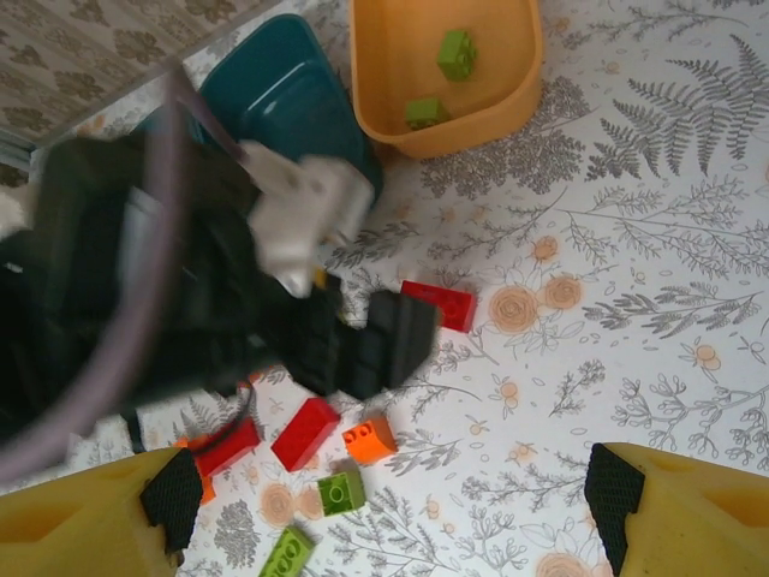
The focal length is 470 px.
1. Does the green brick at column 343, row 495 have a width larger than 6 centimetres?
No
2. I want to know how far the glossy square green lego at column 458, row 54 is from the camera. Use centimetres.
41.5 centimetres
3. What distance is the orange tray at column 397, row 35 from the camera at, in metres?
0.481 metres
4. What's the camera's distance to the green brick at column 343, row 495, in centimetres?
39.9 centimetres
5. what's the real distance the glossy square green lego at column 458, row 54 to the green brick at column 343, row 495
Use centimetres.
39.8 centimetres
